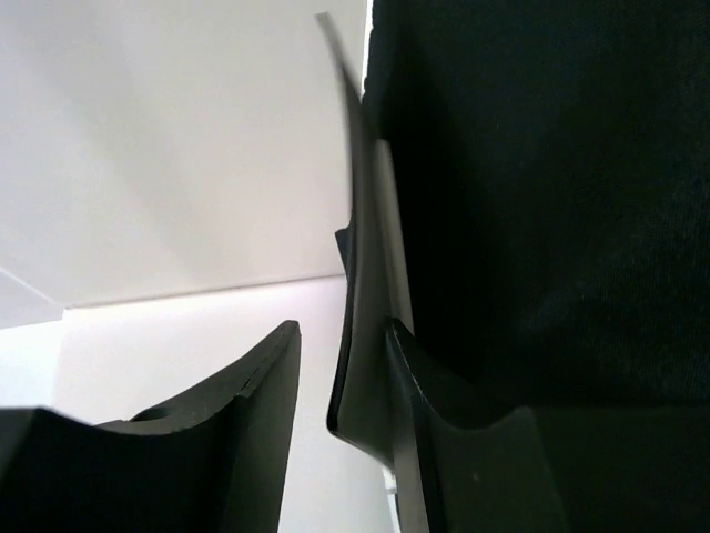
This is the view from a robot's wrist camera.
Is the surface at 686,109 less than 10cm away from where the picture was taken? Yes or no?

yes

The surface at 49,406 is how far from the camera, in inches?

About 29.8in.

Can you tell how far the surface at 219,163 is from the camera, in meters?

I'd say 0.520m.

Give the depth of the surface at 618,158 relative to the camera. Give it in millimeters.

85mm from the camera.

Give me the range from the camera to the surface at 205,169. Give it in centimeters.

That's 52.3cm.

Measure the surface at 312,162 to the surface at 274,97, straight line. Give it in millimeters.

roughly 118mm

